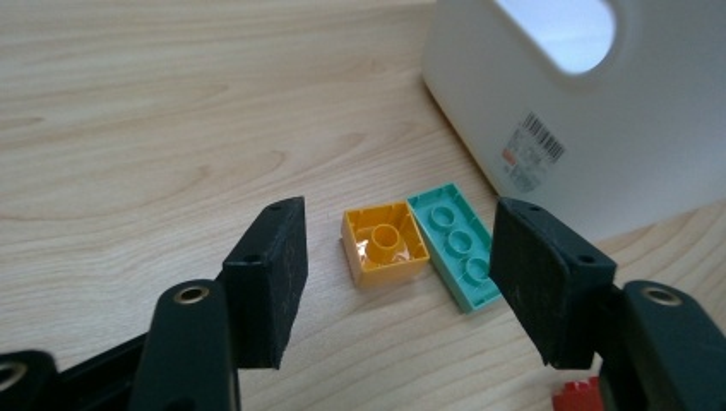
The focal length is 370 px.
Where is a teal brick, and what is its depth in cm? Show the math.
Location: (454, 245)
Edges: (437, 189), (485, 305)
Apparent span = sqrt((485 - 437)**2 + (305 - 189)**2) = 126 px
Real span ~ 6.4 cm
Distance from the camera = focal length * real span / apparent span = 370 * 6.4 / 126 = 18.8 cm
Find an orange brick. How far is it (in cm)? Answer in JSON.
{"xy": [386, 245], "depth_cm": 17.9}
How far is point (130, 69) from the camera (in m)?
0.230
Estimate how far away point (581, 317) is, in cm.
7.1
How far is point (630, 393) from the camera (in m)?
0.062
